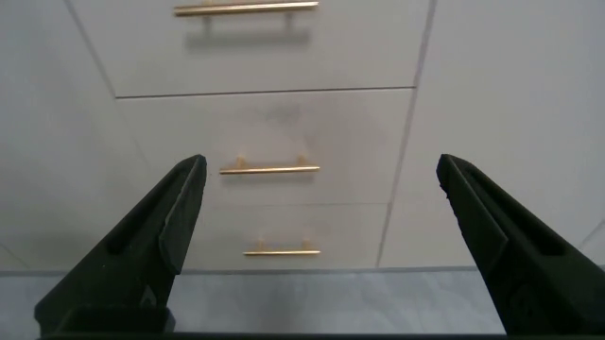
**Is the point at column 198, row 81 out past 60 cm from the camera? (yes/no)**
no

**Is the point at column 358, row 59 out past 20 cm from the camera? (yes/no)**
yes

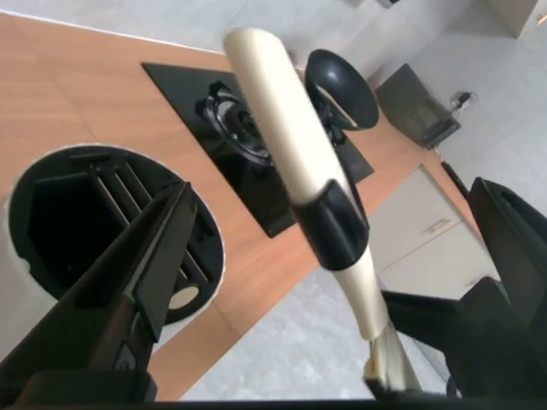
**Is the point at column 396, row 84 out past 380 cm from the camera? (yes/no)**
no

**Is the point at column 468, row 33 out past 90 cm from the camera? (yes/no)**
yes

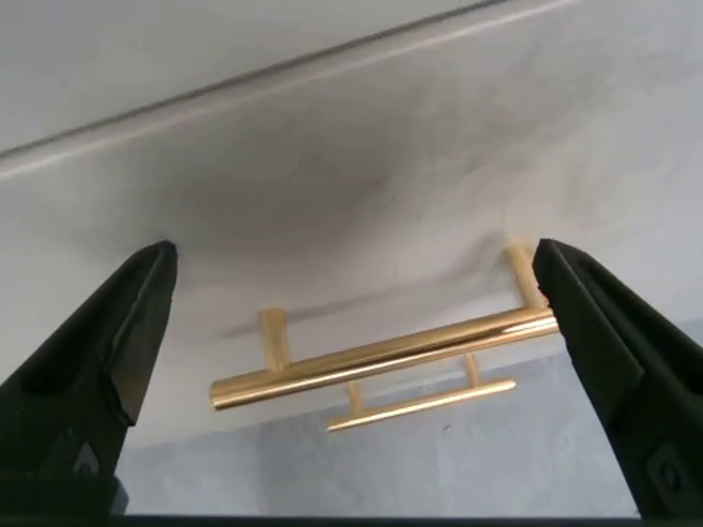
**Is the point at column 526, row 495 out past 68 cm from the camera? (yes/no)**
no

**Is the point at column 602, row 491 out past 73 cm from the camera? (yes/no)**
no

